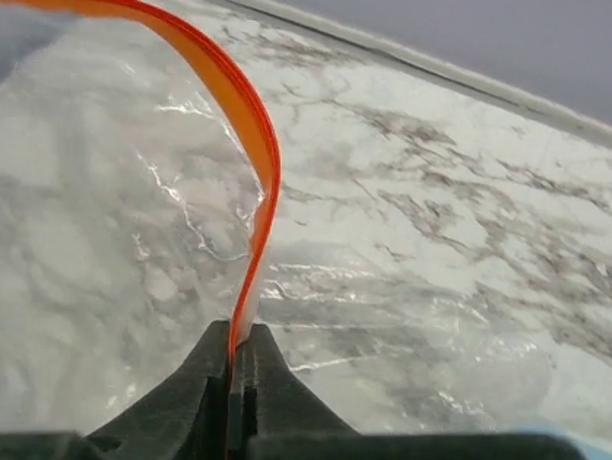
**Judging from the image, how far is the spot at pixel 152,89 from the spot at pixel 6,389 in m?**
0.316 meters.

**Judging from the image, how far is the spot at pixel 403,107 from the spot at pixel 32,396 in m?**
0.426 meters.

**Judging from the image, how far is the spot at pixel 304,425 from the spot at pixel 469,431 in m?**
0.353 meters.

